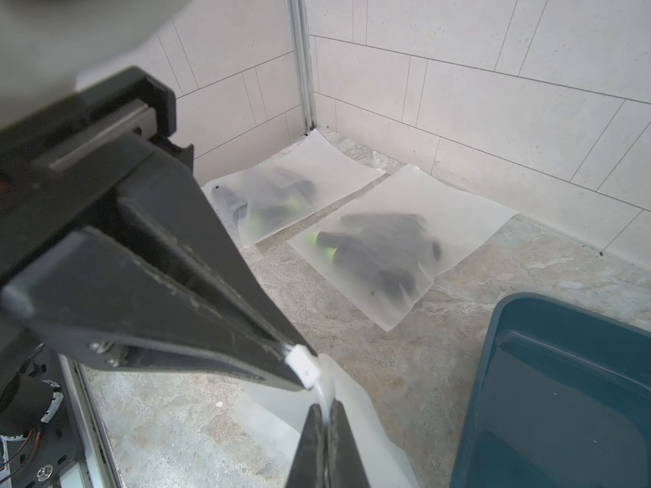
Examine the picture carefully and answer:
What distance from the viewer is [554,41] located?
0.396 meters

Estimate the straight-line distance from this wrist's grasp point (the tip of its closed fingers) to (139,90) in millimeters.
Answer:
128

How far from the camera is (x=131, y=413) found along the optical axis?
1.184 ft

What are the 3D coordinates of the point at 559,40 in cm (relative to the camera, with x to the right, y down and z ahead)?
(31.9, -25.8, 39.2)

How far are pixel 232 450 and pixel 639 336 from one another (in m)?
0.489

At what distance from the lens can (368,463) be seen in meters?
0.147

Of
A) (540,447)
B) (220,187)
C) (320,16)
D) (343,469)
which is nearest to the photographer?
(343,469)

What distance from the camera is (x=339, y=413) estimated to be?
8.2 cm

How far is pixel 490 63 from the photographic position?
0.463 m

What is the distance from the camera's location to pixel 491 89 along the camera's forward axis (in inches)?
18.86

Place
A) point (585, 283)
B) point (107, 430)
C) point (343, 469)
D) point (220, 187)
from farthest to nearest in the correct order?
point (220, 187) → point (585, 283) → point (107, 430) → point (343, 469)

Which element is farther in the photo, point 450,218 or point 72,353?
point 450,218

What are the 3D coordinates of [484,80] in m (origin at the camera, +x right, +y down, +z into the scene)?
(0.269, -0.256, 0.479)

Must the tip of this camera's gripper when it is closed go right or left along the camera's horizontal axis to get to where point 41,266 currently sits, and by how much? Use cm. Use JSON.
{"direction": "left", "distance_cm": 6.9}

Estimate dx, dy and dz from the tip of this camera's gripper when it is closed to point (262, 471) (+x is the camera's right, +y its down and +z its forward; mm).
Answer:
(-74, 192, 215)

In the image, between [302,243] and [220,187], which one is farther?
[220,187]

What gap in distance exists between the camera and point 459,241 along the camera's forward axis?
1.600ft

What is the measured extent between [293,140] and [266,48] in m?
0.229

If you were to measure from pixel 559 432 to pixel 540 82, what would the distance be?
44.6 cm

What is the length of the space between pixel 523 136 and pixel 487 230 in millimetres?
155

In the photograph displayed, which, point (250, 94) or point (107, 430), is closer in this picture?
point (107, 430)

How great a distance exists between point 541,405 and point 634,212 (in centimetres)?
31.5

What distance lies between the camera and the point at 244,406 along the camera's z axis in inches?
13.94

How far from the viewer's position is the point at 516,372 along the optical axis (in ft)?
1.143

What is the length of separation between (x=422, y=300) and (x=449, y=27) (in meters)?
0.431

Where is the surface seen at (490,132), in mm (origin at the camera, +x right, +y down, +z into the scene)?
(300, -188, 511)

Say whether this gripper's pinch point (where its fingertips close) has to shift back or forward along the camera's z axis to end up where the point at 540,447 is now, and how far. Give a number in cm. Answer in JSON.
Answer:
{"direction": "forward", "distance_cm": 20.5}
